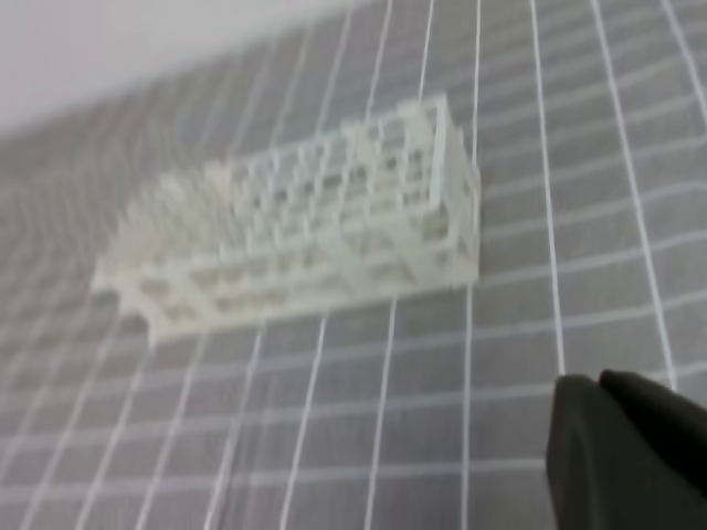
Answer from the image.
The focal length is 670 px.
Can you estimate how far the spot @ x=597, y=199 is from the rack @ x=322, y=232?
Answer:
161 mm.
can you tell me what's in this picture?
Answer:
a white rack-like holder with a grid of openings sits on a grey surface with a white grid pattern, and part of a dark gripper shows at the lower right.
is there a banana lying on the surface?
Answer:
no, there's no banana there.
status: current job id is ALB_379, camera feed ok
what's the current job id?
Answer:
it's ALB_379
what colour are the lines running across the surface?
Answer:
the lines are white.
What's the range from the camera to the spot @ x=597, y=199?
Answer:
391 mm.
